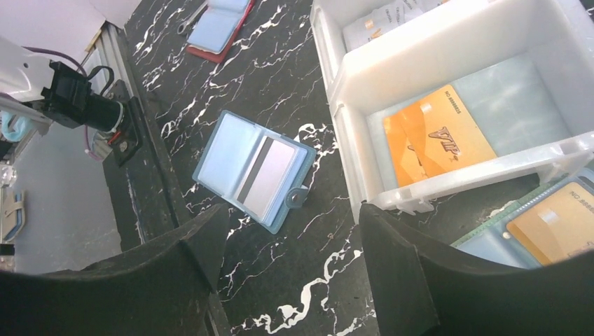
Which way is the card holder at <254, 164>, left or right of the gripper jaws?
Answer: Left.
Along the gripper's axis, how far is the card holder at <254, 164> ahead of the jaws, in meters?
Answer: 0.160 m.
